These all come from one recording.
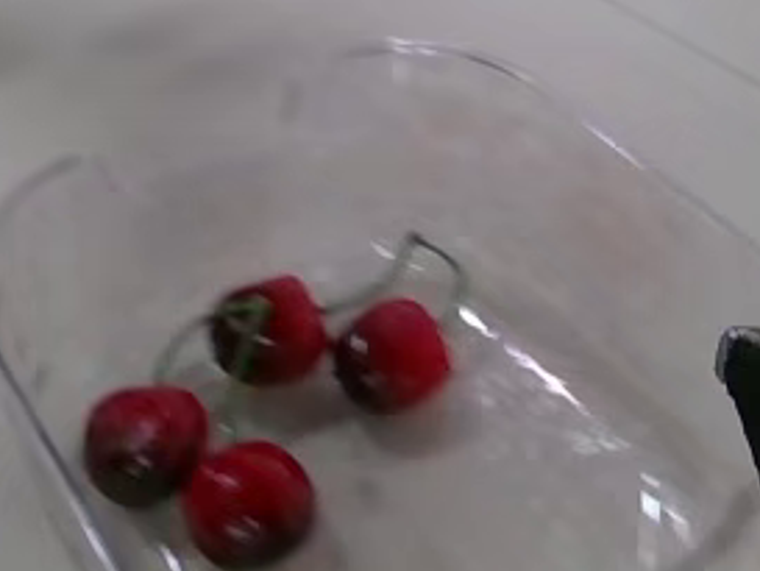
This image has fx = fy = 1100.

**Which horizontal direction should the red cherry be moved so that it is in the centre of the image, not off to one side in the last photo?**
Right

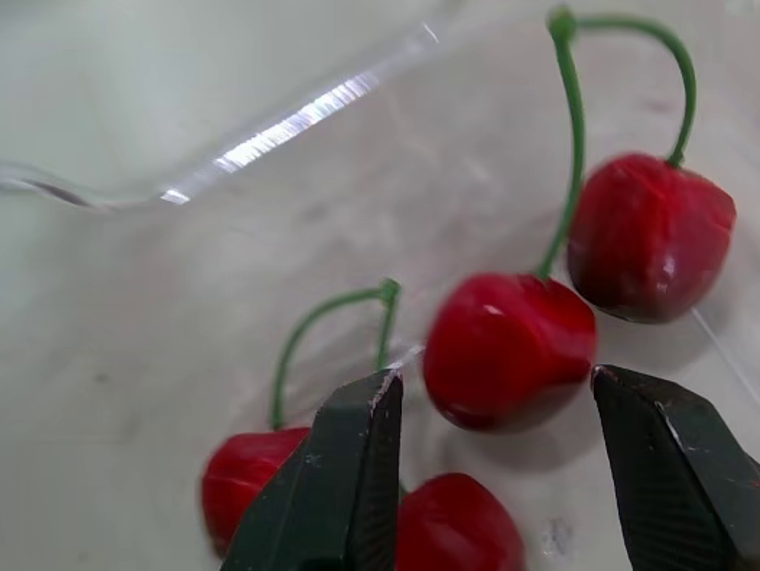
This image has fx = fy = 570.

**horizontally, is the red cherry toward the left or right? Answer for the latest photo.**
Right

